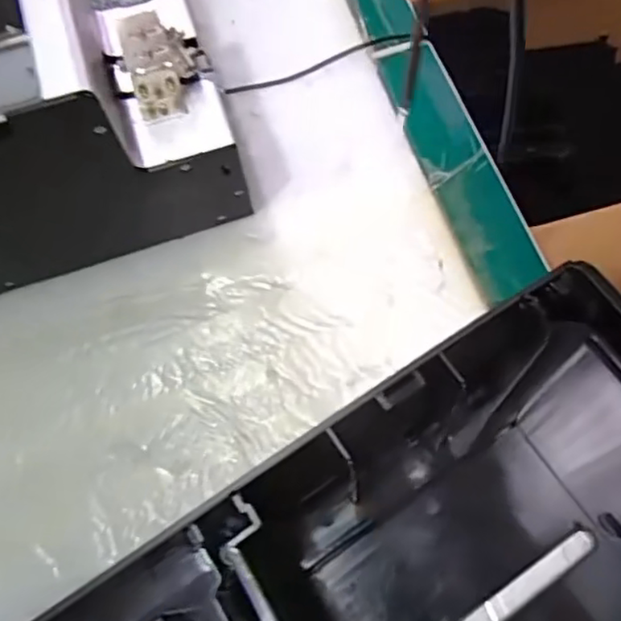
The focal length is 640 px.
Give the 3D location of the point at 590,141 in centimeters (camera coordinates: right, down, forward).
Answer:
(39.7, -24.0, 89.3)

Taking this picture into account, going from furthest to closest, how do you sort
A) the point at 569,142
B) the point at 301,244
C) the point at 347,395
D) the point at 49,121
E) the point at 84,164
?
1. the point at 569,142
2. the point at 301,244
3. the point at 347,395
4. the point at 84,164
5. the point at 49,121

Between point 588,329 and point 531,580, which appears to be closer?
point 588,329

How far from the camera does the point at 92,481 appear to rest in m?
0.360

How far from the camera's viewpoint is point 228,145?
35.1 cm

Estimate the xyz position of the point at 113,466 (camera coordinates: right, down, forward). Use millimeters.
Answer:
(-109, 86, 362)

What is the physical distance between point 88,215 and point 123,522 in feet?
0.551

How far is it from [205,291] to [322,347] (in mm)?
80

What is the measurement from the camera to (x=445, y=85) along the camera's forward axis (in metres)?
0.460

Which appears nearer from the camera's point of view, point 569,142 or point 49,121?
point 49,121

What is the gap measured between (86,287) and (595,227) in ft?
1.938

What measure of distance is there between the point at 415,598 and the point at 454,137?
0.290 meters

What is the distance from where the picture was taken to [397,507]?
0.338m

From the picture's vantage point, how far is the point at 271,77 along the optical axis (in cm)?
45.7

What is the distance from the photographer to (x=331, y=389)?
369mm

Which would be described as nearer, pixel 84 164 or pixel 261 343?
pixel 84 164

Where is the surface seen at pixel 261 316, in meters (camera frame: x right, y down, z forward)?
(-0.029, 0.003, 0.389)

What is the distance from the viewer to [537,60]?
1.010 meters

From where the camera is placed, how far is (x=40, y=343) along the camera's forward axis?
0.387 m

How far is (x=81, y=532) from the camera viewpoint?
0.348 meters

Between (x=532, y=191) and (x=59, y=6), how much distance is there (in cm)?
73.6

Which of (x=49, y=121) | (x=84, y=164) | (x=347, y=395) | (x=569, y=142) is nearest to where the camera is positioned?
(x=49, y=121)

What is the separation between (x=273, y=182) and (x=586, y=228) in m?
0.471
